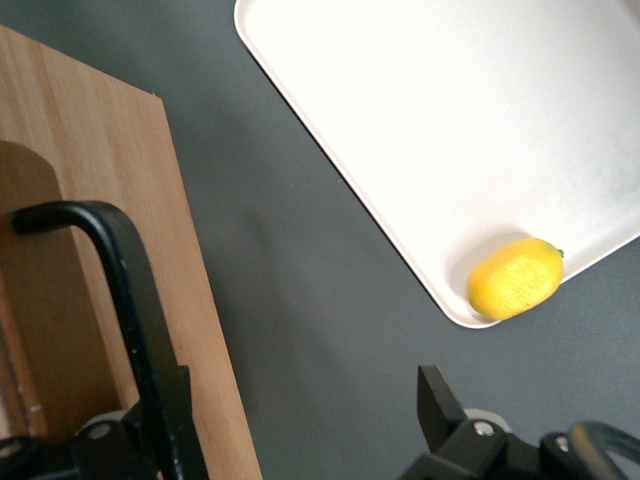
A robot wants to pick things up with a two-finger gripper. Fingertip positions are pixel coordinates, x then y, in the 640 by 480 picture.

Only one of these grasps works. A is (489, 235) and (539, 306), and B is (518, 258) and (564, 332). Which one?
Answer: A

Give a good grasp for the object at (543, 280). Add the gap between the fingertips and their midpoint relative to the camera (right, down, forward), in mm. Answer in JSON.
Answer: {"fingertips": [[494, 227], [524, 319]], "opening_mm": 87, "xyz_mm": [162, 30, 335]}

